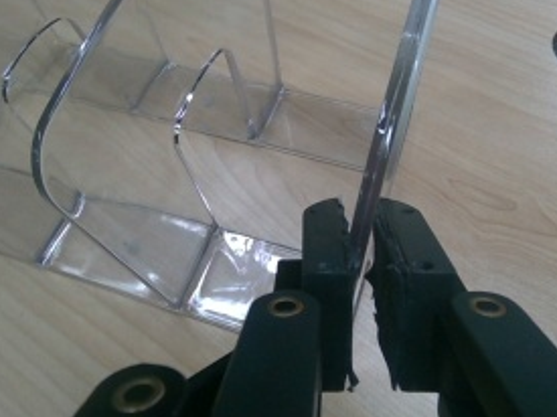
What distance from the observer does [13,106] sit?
0.946 feet

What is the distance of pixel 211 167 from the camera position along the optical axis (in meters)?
0.25

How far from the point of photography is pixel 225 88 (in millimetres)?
275

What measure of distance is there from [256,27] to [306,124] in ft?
0.29

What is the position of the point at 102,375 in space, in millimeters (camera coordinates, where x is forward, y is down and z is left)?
(205, 75, 79)

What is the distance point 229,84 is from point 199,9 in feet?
0.25

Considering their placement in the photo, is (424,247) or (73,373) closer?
(424,247)

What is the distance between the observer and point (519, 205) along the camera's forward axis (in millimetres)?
215

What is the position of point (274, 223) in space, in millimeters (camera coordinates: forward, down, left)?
(228, 8, 2)

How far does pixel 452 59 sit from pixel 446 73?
1.3 centimetres

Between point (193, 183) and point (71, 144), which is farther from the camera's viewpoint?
point (71, 144)

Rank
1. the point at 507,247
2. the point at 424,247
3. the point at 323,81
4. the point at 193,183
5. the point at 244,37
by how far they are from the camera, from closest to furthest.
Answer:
1. the point at 424,247
2. the point at 507,247
3. the point at 193,183
4. the point at 323,81
5. the point at 244,37

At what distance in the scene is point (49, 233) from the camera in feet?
0.80

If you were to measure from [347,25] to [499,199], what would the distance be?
152 millimetres

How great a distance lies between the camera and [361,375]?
18.9 centimetres

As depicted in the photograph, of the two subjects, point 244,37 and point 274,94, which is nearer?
point 274,94

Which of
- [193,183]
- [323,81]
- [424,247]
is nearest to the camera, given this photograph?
[424,247]

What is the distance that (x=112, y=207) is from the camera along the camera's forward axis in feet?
0.80

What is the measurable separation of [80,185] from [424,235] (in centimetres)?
21.8

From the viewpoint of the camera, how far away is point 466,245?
0.686 feet

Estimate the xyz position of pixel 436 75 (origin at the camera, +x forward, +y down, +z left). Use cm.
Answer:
(26.0, -8.1, -9.6)

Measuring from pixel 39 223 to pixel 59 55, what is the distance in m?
0.13

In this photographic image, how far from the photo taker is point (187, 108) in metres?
0.27
